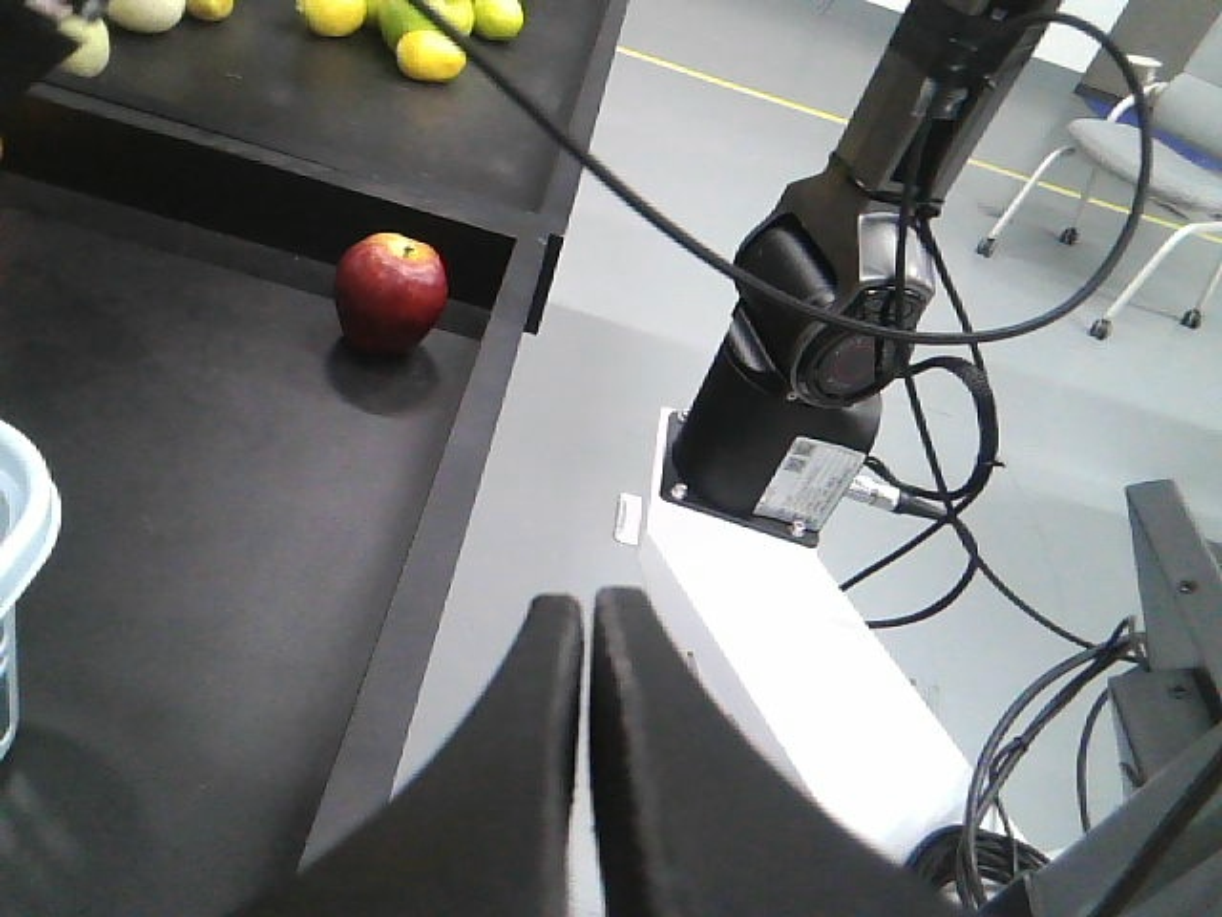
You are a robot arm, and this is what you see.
> In the real world, how wide is the red apple?
(A) 75 millimeters
(B) 162 millimeters
(C) 35 millimeters
A
> Compare the depth of the yellow fruit at column 430, row 58 and the red apple; which is closer to the camera?
(A) the yellow fruit
(B) the red apple
B
> From the camera, how far is the black tray at column 252, row 476?
(A) 565 millimeters
(B) 1155 millimeters
A
